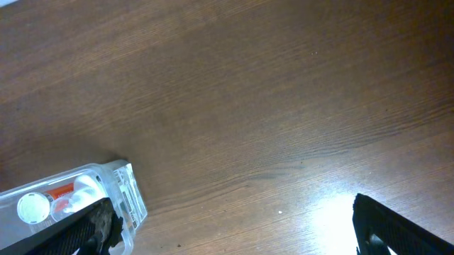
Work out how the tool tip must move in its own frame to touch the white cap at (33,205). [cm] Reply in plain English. The TCP reaches the white cap at (33,205) after a tool-frame translation of 21.1 centimeters to the left, 11.1 centimeters down and 11.8 centimeters forward.
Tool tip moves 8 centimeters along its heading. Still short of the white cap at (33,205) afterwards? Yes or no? yes
